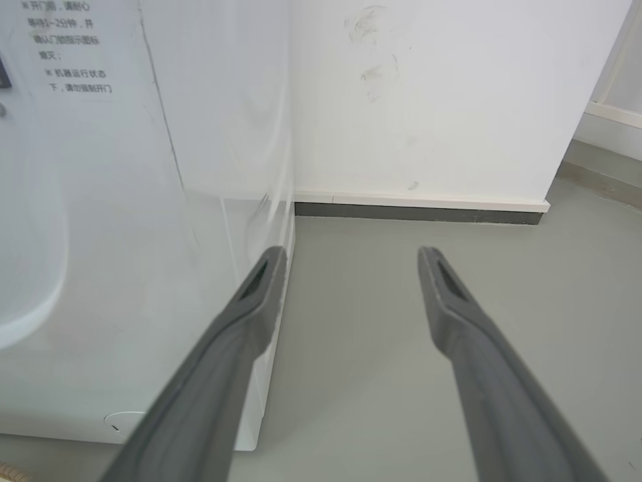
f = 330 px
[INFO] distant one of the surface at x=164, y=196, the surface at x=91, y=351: The surface at x=91, y=351
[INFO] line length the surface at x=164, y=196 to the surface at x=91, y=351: 19.8 cm
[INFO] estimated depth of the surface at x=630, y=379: 51.8 cm
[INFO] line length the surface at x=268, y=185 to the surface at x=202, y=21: 25.8 cm
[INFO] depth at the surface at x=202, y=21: 21.1 cm
